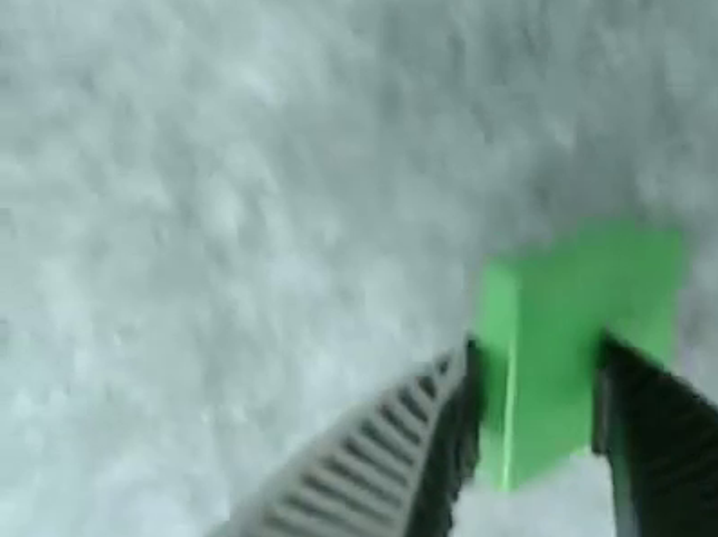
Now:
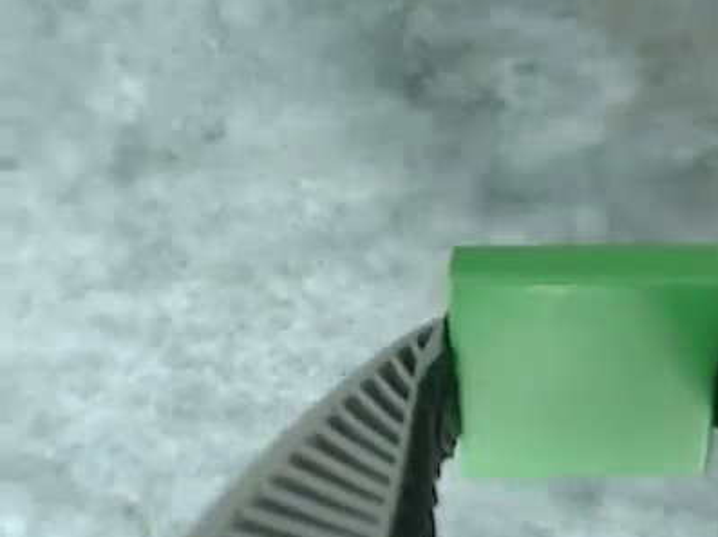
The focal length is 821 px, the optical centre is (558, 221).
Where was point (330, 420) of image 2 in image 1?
on the gripper
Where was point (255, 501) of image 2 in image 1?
on the gripper
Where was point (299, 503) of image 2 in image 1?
on the gripper
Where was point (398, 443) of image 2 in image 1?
on the gripper
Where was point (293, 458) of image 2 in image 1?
on the gripper
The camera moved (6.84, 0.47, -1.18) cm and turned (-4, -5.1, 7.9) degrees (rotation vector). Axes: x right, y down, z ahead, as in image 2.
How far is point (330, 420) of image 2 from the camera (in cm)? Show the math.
In image 1: it moves with the camera, so can't triangulate
Depth ≈ 10.0 cm
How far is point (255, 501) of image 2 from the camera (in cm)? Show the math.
In image 1: it moves with the camera, so can't triangulate
Depth ≈ 8.8 cm
